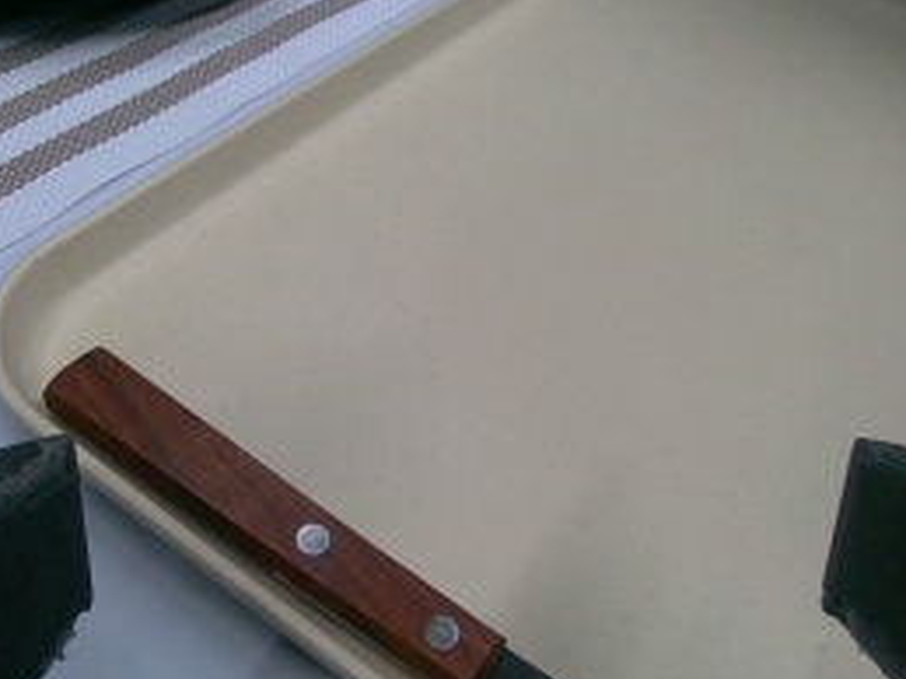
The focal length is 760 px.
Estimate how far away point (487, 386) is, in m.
0.174
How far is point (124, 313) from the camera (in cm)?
17.2
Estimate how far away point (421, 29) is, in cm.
24.7
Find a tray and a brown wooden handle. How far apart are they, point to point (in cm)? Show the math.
Tray: at (641, 243), depth: about 21.2 cm
Brown wooden handle: at (124, 414), depth: about 14.5 cm
Difference in the image plane: about 13.1 cm
Depth difference = 21.2 - 14.5 = 6.7 cm
Straight-line distance = sqrt(difference in the image plane^2 + depth difference^2) = sqrt(13.1^2 + 6.7^2) = 14.7 cm
